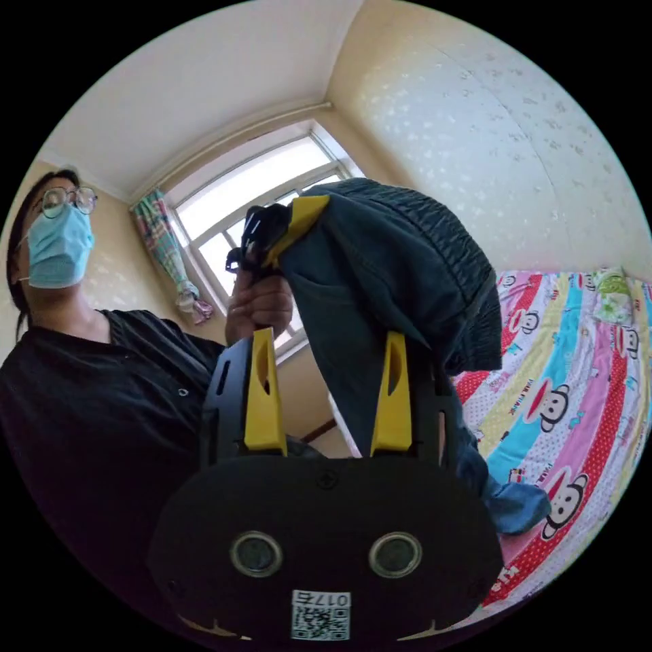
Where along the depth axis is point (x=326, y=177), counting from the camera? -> 210.8 cm
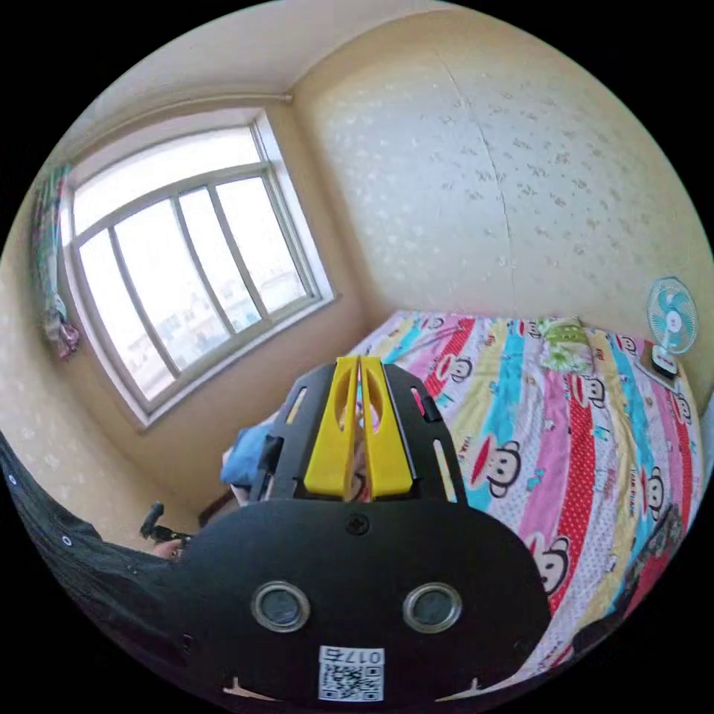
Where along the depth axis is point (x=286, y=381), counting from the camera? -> 219.0 cm
